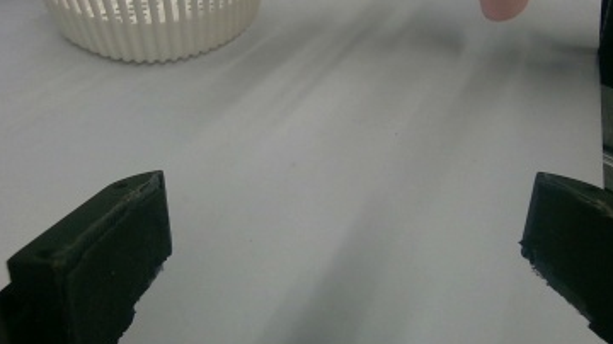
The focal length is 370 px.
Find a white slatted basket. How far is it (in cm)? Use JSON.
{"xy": [138, 7], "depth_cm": 20.5}
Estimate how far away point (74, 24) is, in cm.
21.8
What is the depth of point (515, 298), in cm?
17.6
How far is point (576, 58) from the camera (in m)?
0.338
